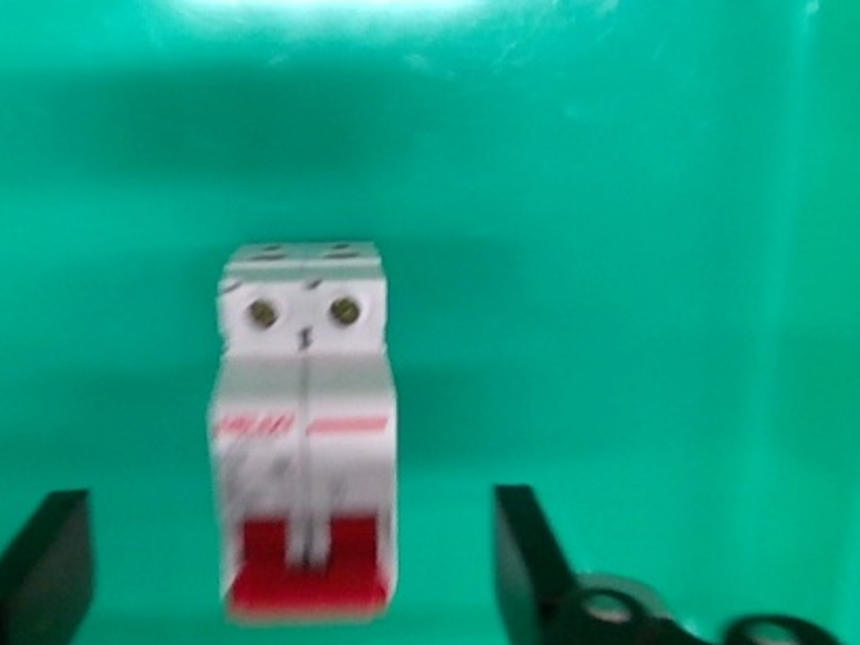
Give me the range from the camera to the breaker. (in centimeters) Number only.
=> 16.2
